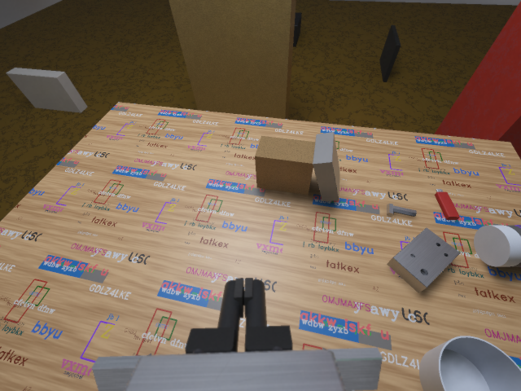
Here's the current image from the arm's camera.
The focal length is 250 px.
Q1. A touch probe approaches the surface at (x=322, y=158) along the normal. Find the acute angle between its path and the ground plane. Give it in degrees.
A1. 72

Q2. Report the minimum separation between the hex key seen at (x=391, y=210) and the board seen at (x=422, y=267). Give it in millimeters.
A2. 25

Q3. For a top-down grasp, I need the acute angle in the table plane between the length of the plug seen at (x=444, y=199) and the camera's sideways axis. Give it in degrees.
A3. 87

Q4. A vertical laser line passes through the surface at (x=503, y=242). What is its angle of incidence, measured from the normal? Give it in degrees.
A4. 89

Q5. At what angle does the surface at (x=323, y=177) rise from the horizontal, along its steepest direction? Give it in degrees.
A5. 90

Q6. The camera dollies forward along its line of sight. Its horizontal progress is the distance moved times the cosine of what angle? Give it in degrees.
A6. 52

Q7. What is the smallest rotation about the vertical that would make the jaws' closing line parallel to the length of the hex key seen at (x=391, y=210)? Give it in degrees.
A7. 19

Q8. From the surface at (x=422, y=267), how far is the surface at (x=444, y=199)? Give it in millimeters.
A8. 123

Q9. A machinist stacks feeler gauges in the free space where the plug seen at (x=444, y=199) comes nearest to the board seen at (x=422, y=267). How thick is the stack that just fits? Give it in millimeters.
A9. 47

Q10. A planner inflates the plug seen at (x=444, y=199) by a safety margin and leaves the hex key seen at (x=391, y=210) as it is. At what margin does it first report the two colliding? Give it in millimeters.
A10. 37

